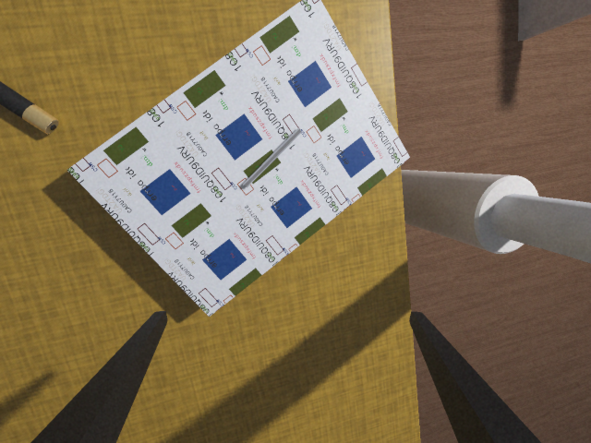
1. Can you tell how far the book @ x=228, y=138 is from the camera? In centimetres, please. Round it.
Roughly 25 cm
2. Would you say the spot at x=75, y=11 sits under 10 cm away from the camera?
Nope
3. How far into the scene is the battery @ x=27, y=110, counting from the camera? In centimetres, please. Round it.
Roughly 23 cm
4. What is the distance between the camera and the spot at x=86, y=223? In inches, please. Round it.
Roughly 11 in
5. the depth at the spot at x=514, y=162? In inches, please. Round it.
Roughly 58 in
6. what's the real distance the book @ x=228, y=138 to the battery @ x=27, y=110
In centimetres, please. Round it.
Roughly 15 cm
